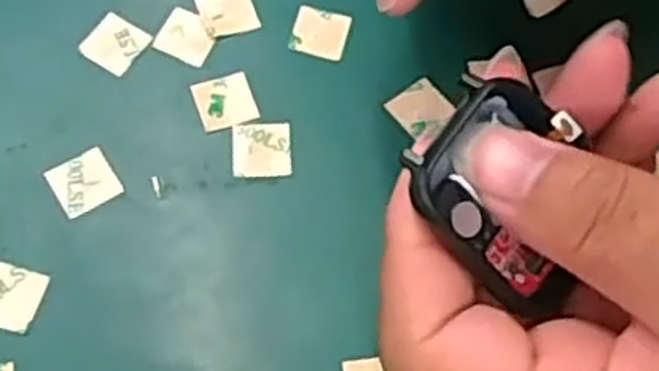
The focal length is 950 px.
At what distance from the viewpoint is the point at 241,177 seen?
24.9 centimetres

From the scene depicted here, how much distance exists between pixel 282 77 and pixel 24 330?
9.5 centimetres

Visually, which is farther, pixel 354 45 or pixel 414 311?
pixel 354 45

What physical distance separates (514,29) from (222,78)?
0.08 metres

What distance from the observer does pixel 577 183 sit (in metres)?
0.18

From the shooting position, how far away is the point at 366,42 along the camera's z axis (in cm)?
26.7

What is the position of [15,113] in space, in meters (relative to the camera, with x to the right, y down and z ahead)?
(-0.084, -0.019, 0.253)

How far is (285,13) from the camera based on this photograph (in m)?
0.27

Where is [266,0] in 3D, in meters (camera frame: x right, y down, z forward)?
(-0.018, -0.053, 0.271)

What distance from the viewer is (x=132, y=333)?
231 millimetres

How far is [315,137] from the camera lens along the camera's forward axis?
0.835ft

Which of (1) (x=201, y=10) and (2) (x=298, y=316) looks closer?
(2) (x=298, y=316)

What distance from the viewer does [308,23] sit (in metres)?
0.27

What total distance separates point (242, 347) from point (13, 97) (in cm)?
9.3

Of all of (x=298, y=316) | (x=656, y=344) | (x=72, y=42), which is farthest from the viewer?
(x=72, y=42)

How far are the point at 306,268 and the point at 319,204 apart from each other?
0.057ft

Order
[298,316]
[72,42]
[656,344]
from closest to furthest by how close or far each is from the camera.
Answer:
[656,344] → [298,316] → [72,42]

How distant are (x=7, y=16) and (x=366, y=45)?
0.336 feet

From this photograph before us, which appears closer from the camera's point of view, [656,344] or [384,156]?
[656,344]

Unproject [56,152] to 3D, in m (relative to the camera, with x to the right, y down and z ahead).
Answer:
(-0.072, -0.009, 0.248)

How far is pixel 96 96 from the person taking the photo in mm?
255

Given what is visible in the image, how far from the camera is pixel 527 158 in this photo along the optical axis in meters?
0.19
